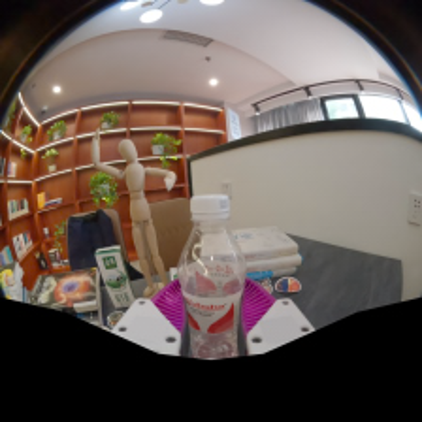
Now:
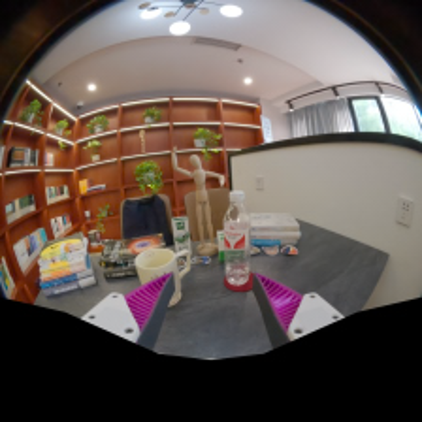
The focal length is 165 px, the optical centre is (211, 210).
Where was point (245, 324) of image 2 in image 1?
out of view
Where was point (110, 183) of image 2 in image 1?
[66, 197]
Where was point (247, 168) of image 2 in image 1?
[211, 173]
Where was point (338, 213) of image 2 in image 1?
[338, 221]
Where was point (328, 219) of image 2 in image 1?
[324, 229]
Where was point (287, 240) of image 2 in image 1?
[282, 269]
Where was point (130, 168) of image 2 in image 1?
[85, 179]
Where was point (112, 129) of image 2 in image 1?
[69, 135]
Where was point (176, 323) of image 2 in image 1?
out of view
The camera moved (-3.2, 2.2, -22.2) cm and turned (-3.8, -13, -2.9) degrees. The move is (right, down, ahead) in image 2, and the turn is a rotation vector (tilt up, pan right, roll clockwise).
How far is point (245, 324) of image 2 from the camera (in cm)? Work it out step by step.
Same point in image 1: out of view, so can't triangulate
Depth by eye ≈ 25.1 cm
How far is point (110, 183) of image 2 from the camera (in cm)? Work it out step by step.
Same point in image 1: (66, 197)
Lens distortion: too large to triangulate
Depth by eye ≈ 217.9 cm
